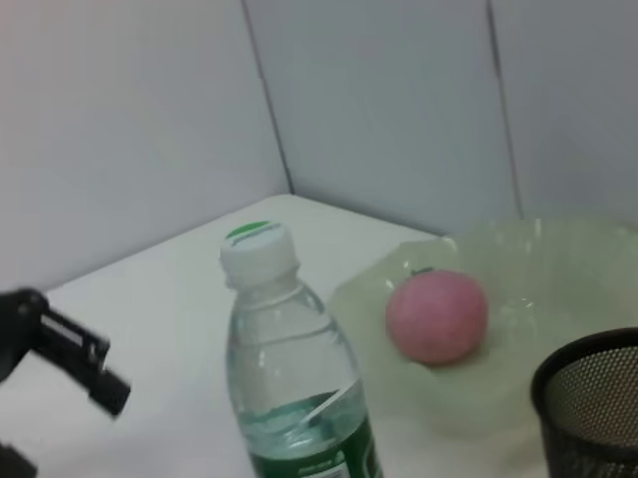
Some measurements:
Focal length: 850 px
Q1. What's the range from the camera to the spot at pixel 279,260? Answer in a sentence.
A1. The spot at pixel 279,260 sits about 35.5 centimetres away.

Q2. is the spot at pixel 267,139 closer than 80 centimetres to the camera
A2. No.

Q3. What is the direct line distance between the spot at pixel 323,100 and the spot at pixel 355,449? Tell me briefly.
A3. ~54.8 centimetres

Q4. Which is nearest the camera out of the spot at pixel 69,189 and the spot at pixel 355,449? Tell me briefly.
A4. Should be the spot at pixel 355,449.

